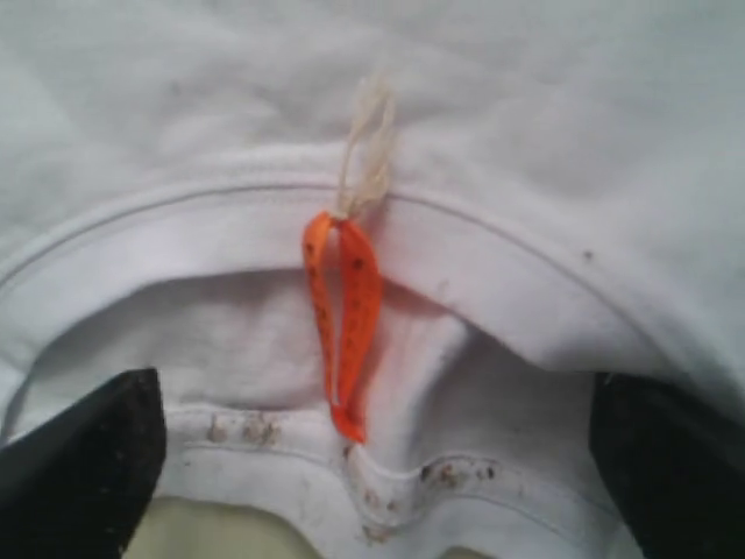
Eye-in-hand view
How far is the T-shirt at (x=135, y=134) from my fingertips in cm? -> 7.6cm
